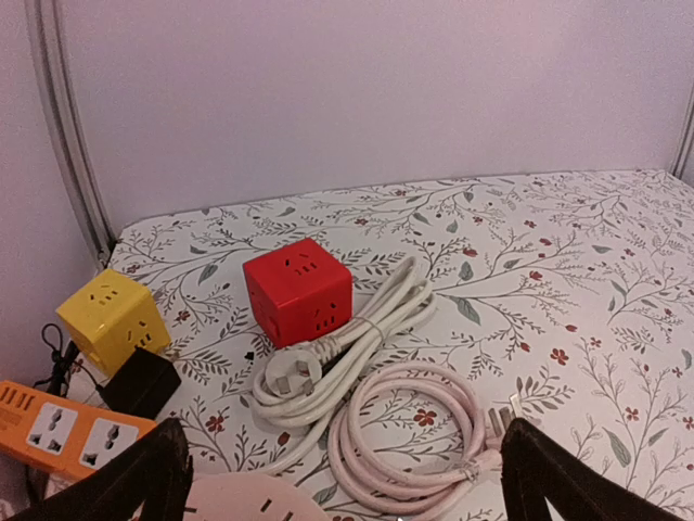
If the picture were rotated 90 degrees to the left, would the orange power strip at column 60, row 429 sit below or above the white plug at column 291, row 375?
Below.
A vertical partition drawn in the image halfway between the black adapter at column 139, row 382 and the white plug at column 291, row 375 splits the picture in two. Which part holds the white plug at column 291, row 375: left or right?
Right.
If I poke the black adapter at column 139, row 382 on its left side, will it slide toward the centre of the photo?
Yes.
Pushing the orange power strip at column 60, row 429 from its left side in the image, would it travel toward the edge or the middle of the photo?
The middle.
